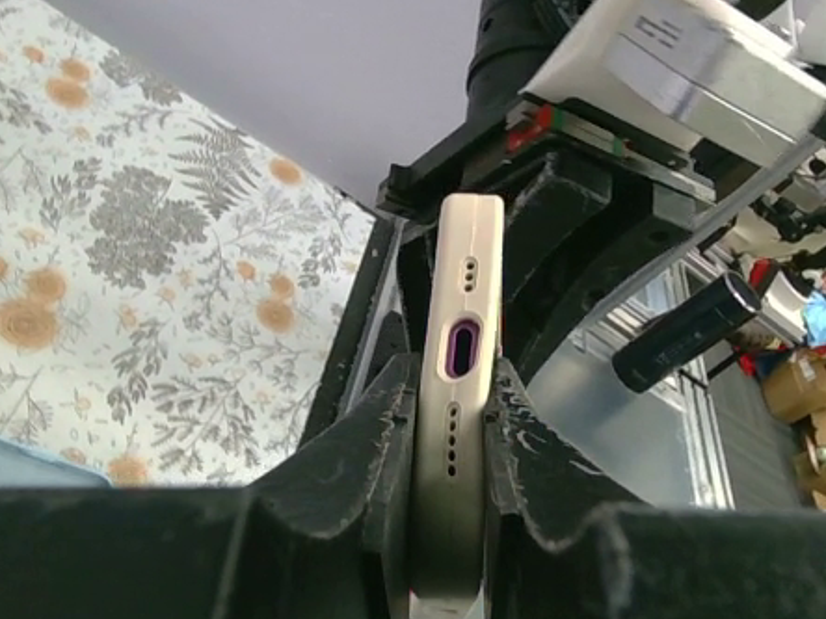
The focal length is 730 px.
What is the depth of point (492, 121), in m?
0.226
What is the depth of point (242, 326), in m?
0.674
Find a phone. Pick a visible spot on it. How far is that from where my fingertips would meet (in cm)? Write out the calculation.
Where the fingertips would meet: pixel (443, 372), depth ≈ 14.9 cm
Phone: pixel (447, 495), depth ≈ 10.9 cm
Forward = object depth - fingertip depth = 10.9 - 14.9 = -4.0 cm
Right of the fingertips ≈ 0.1 cm
Down from the fingertips ≈ 1.4 cm
Total distance = √(forward² + right² + down²) = √((-4.0)² + 0.1² + 1.4²) = 4.2 cm
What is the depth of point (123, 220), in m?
0.662
